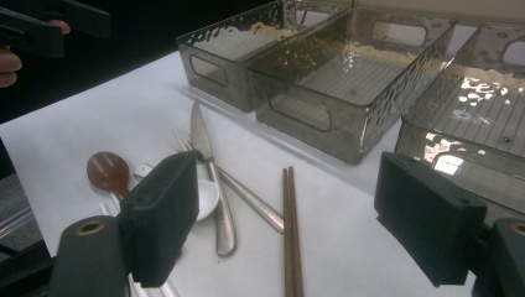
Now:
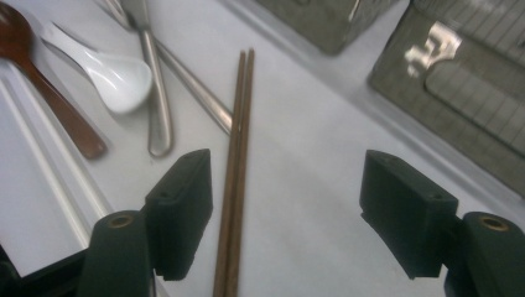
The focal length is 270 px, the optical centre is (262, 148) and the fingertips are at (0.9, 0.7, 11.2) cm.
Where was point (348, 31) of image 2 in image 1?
[363, 146]
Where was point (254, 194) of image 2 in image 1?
[312, 283]
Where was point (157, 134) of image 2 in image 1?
[223, 236]
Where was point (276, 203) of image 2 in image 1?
[334, 290]
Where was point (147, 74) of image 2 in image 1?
[216, 190]
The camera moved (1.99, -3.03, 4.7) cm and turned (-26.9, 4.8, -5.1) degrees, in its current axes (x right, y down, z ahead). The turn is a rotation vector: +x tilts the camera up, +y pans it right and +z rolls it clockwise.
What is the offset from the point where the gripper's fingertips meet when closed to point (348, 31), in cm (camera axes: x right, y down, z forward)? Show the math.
Match in image 1: (363, 146)
Lens distortion: small, but the parallax is too slight for a reliable depth
Estimated depth ≈ 20.5 cm
Right of the camera = (x - centre x) × depth / focal length = (348 - 262) × 20.5 / 270 = 6.5 cm
Down from the camera = (y - centre y) × depth / focal length = (31 - 148) × 20.5 / 270 = -8.9 cm
Offset = (right, down, depth) - fingertips = (6.5, -8.9, 20.5) - (0.9, 0.7, 11.2) = (5.6, -9.6, 9.3) cm
Would closing now pinch that exact spot? no
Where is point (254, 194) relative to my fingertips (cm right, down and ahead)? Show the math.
Match in image 1: (312, 283)
Lens distortion: small
With the camera's turn undone = (312, 283) rotated by (26.9, -4.8, 5.1) degrees = (279, 148)
Parallax in y = 148 - 194 = -46 px
Pixels from centre = 148 - 148 = 0 px
Depth = (focal length × move down - pixels from centre × move ahead) / parallax = (270 × (-3.03) - 0 × 4.7) / (-46) = (-818.1 - 0) / (-46) = -818.1 / (-46) = 17.8 cm
Right of the camera = (x - centre x) × depth / focal length = (254 - 262) × 17.8 / 270 = -0.5 cm
Down from the camera = (y - centre y) × depth / focal length = (194 - 148) × 17.8 / 270 = 3.0 cm
Offset = (right, down, depth) - fingertips = (-0.5, 3.0, 17.8) - (0.9, 0.7, 11.2) = (-1.4, 2.3, 6.6) cm
Would closing now pinch that exact spot? no
